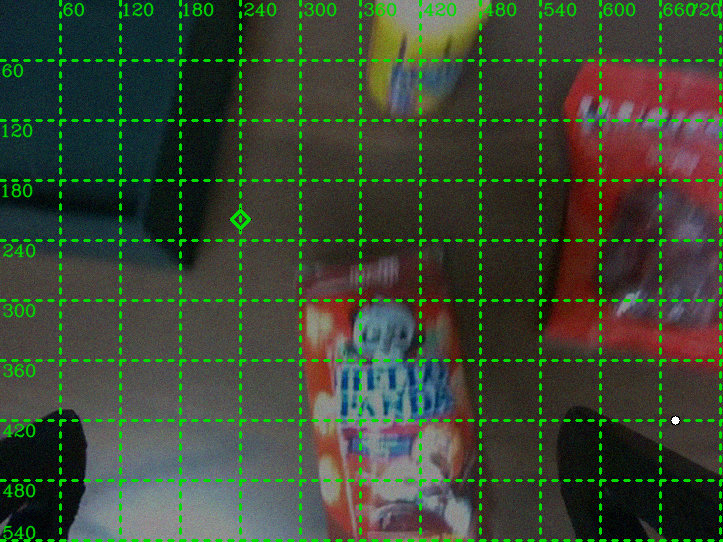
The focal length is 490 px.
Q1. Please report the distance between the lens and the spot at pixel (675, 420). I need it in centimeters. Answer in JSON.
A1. {"result_cm": 28.1}

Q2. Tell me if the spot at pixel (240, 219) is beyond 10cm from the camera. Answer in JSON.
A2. {"result": true}

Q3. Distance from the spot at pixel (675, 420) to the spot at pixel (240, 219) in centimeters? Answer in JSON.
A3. {"result_cm": 26.9}

